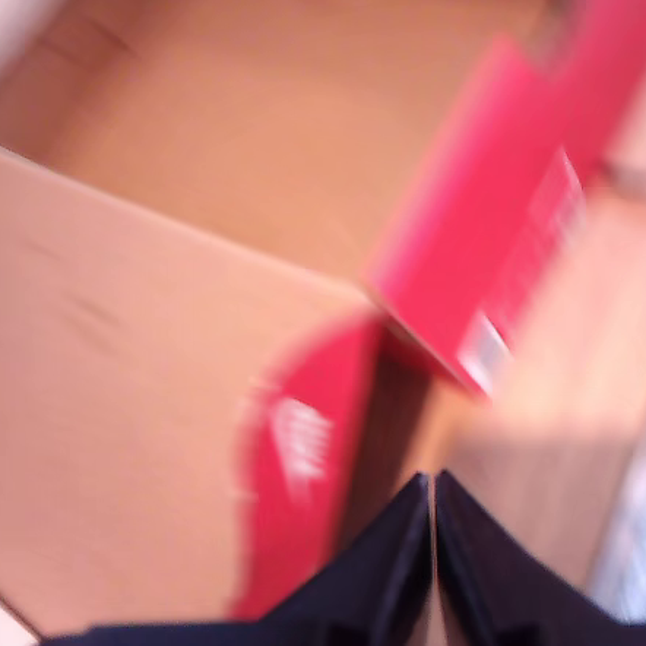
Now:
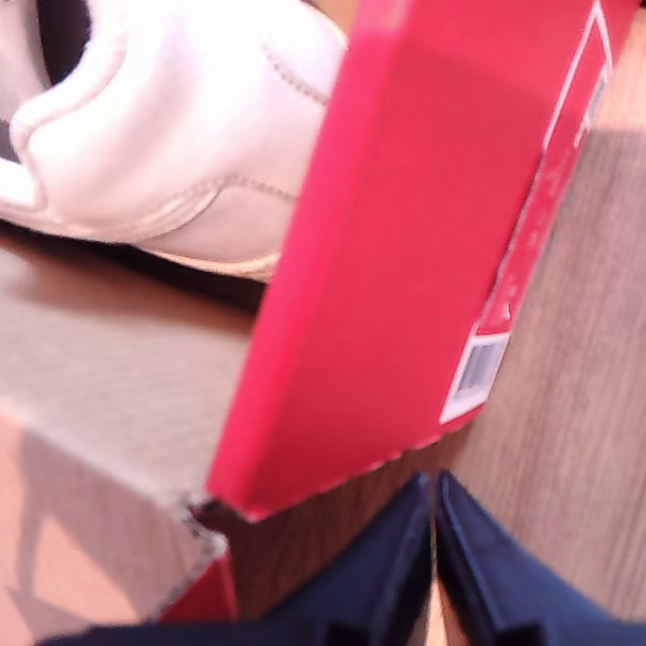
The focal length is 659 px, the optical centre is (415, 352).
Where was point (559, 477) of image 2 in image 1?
[503, 433]
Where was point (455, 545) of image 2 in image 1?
on the gripper
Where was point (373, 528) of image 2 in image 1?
on the gripper
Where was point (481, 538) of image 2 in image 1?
on the gripper
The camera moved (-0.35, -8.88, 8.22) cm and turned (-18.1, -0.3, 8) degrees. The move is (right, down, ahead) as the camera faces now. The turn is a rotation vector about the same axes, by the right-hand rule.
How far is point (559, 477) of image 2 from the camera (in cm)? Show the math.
In image 1: (503, 433)
Lens distortion: small
With the camera's turn undone = (503, 433) rotated by (18.1, 0.3, -8) degrees = (504, 210)
Parallax in y = 210 − 477 = -267 px
Pixels from centre = 210 − 352 = -142 px
Depth = (focal length × move down − pixels from centre × move ahead) / parallax = (659 × (-8.88) − (-142) × 8.22) / (-267) = (-5851.92 − (-1167.24)) / (-267) = -4684.68 / (-267) = 17.5 cm
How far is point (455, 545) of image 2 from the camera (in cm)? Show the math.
In image 1: it moves with the camera, so can't triangulate
Estimated depth ≈ 10.0 cm
